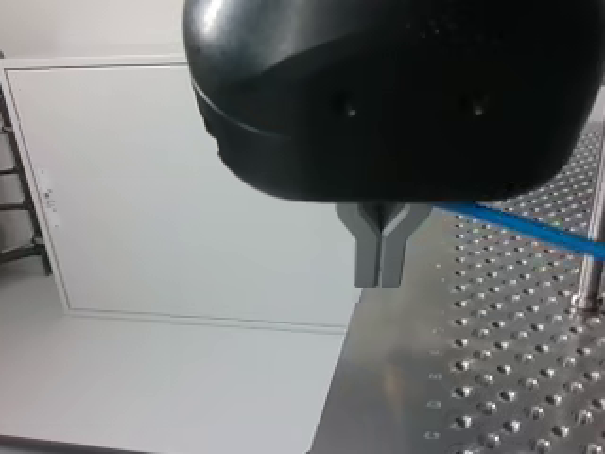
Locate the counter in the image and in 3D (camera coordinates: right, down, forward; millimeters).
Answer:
[513,377], at (100, 72, 267)

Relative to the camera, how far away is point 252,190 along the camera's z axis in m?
1.392

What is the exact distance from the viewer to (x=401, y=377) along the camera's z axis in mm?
273

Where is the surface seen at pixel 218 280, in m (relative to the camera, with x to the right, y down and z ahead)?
(-0.221, 0.143, 1.526)

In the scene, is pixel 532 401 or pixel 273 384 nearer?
pixel 532 401

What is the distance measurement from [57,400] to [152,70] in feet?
2.557

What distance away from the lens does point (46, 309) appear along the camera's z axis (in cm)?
173.2

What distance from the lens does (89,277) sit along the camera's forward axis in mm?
1618

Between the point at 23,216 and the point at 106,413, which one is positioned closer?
the point at 106,413

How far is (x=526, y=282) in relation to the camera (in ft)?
1.148

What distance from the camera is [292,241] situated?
1427 mm

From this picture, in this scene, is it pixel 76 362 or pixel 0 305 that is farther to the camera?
pixel 0 305

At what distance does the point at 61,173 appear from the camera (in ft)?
4.911

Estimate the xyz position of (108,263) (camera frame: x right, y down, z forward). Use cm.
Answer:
(-52.2, 10.0, 158.6)

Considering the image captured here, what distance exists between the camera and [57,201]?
153.7 centimetres

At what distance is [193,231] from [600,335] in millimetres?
1262

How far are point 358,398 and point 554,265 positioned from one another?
0.188 m

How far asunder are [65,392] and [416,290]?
124.0 cm
